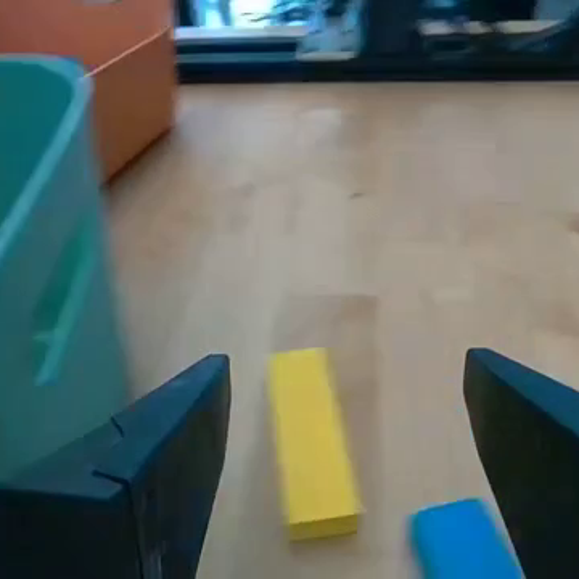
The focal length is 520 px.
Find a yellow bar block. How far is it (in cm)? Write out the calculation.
Location: (309, 438)
Opposite edges: (298, 349), (325, 537)
Size in the image = sqrt((325 - 298)**2 + (537 - 349)**2) = 190 px
Real size ~ 7.2 cm
Distance from the camera = focal length * real size / size in the image = 520 * 7.2 / 190 = 19.7 cm
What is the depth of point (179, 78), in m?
0.480
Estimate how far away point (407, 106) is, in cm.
41.8
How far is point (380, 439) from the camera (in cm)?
19.7
